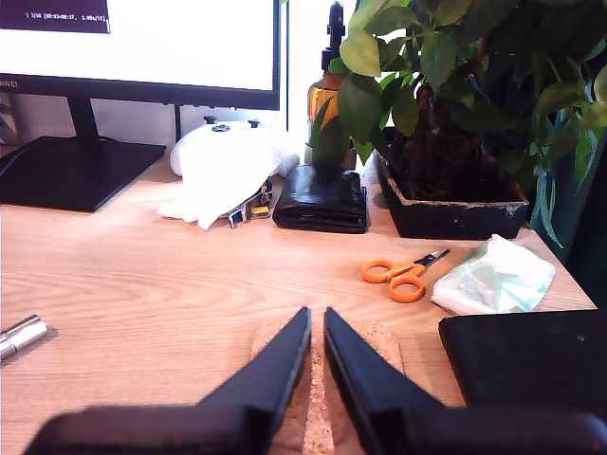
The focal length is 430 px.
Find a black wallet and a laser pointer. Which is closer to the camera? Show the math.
Black wallet: at (321, 200), depth: about 42.4 cm
Laser pointer: at (20, 336), depth: about 28.2 cm
Compare the depths: 28.2 < 42.4
Closer to the camera: laser pointer
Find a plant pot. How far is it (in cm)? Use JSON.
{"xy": [451, 209], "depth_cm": 39.6}
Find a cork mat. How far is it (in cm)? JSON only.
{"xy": [379, 342], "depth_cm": 29.5}
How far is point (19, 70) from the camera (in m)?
0.42
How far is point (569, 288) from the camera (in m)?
0.35
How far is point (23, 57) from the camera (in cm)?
41.2
